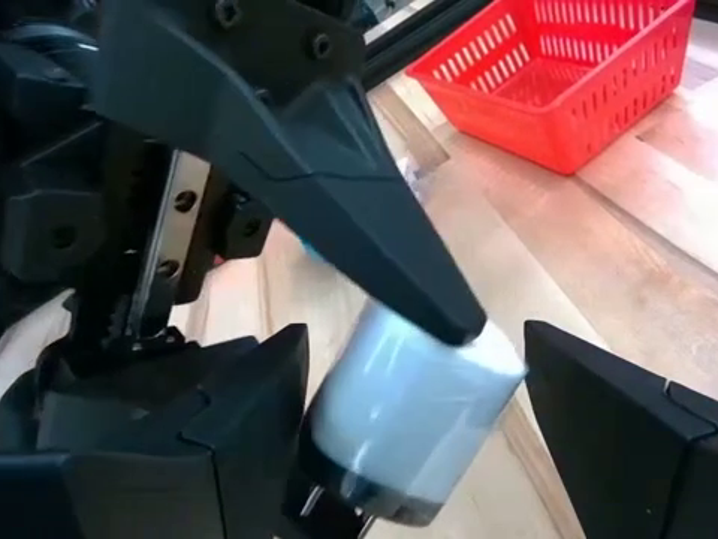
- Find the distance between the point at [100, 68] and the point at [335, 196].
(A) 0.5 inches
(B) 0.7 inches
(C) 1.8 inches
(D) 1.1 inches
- C
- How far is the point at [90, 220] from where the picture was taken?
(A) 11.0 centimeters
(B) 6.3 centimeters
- A
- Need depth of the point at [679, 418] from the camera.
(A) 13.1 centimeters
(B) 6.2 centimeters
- B
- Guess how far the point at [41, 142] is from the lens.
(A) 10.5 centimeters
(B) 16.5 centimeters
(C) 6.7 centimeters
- A
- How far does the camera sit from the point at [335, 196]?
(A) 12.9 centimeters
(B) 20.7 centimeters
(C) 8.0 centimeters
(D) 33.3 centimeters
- C
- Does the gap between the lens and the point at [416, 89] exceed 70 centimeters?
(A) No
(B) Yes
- A
